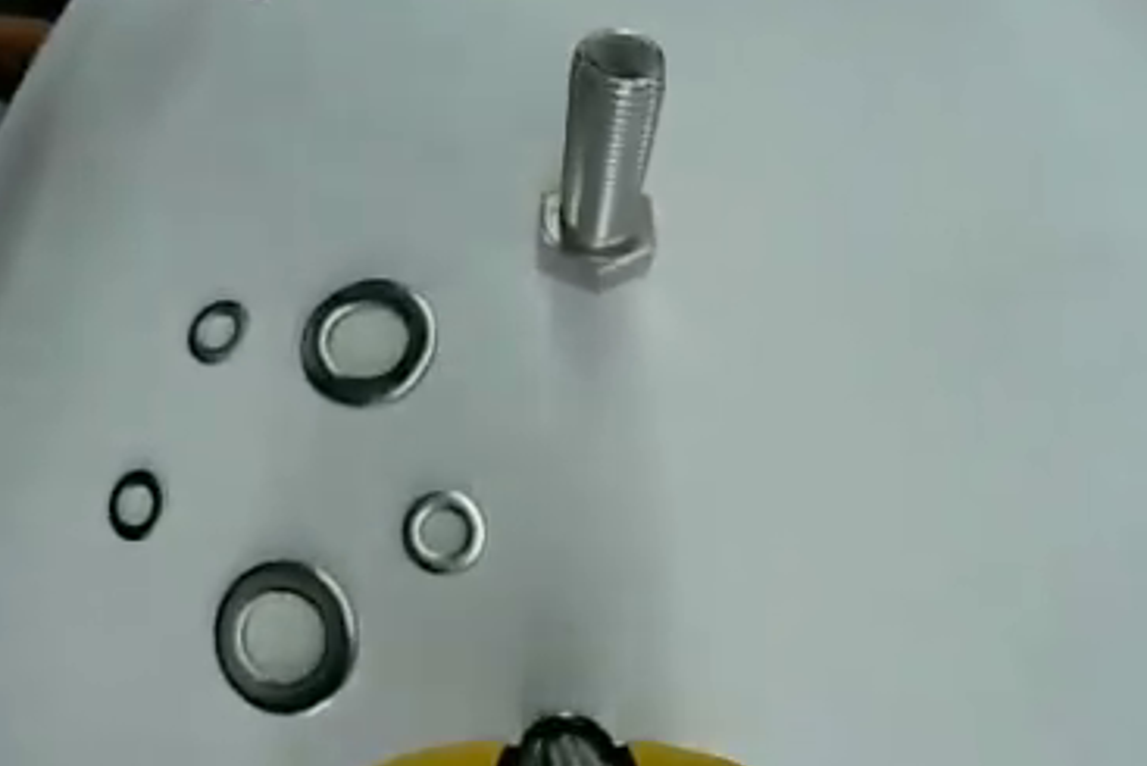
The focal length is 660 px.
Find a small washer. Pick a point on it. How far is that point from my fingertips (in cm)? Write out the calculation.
Where the fingertips would meet: at (559, 759), depth ≈ 12.5 cm
Small washer: at (448, 501), depth ≈ 15.2 cm
Ahead = object depth - fingertip depth = 15.2 - 12.5 = 2.7 cm
Right of the fingertips ≈ -2.5 cm
Down from the fingertips ≈ -5.1 cm
Total distance = √(ahead² + right² + down²) = √(2.7² + (-2.5)² + (-5.1)²) = 6.3 cm
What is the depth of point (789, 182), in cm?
18.3
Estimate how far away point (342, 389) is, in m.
0.158
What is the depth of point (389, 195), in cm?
17.8
